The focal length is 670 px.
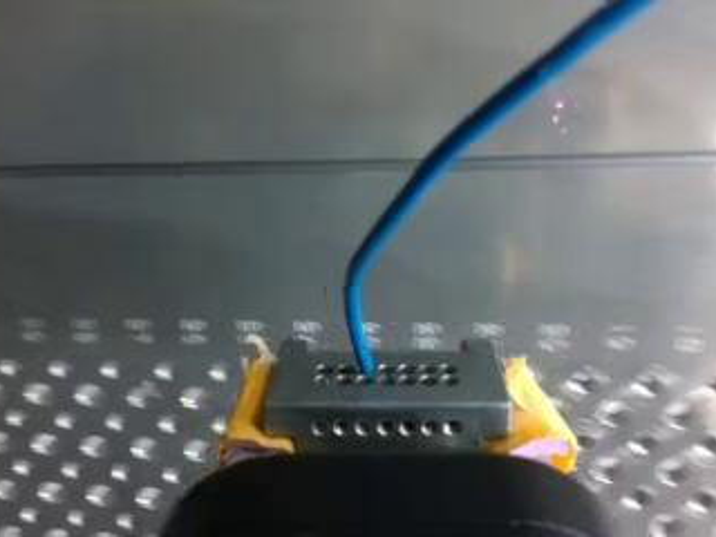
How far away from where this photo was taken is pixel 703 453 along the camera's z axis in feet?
0.693

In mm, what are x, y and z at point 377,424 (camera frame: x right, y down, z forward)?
(3, 27, 114)

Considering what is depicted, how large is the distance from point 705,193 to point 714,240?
1.4 cm

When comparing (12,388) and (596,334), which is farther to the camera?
(12,388)

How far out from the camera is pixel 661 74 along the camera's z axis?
7.53 inches

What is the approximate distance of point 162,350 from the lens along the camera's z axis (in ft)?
0.773

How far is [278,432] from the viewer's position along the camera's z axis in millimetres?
116

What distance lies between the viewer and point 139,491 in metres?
0.249

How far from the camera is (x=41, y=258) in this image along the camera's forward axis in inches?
9.30

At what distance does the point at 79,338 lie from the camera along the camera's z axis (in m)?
0.240

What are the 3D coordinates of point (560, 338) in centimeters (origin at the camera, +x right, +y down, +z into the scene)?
(6.4, 2.2, 21.2)

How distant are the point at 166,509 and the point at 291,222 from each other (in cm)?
11.8

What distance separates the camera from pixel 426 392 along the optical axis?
0.116 meters

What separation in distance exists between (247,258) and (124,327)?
0.171 feet

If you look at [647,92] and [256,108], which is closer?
[647,92]

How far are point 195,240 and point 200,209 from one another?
11mm

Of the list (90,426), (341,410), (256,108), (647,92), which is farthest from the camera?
(90,426)

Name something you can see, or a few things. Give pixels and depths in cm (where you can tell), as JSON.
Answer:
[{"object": "table", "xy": [66, 370], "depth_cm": 24.5}, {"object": "blue cable", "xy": [435, 168]}]
